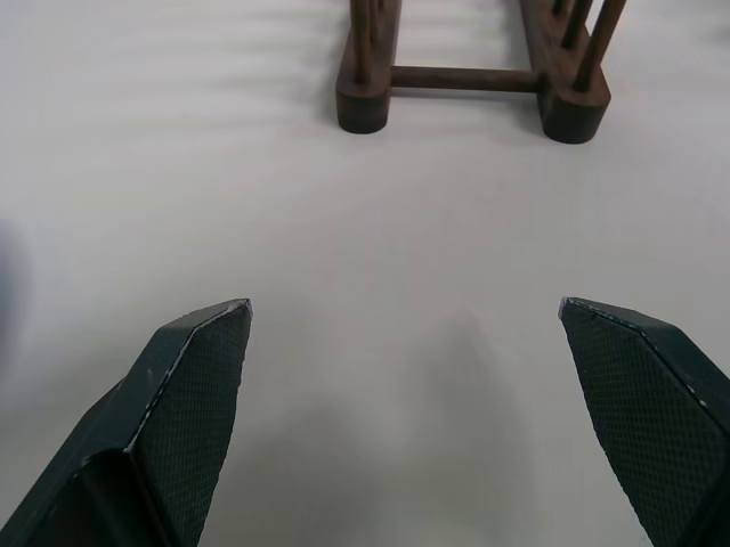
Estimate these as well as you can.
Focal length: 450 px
**Between point x=488, y=196 and point x=667, y=448, how far is it?
(A) 24.4cm
(B) 6.2cm
(C) 12.3cm**
(C) 12.3cm

**Is the gap between the camera and point x=470, y=359 smaller than 30cm?
(A) No
(B) Yes**
(B) Yes

**Need depth of point x=372, y=500 from the camera.
(A) 10.7cm
(B) 6.8cm**
(A) 10.7cm

**point x=195, y=327 vs point x=488, y=196, which is further away
(A) point x=195, y=327
(B) point x=488, y=196**
(B) point x=488, y=196

**point x=574, y=305 vs point x=667, y=448, which is further away
(A) point x=574, y=305
(B) point x=667, y=448**
(A) point x=574, y=305

**How far away does point x=654, y=476 sit from the point where this was shot?
(A) 7.0cm
(B) 3.2cm
(C) 1.5cm
(D) 0.7cm**
(A) 7.0cm

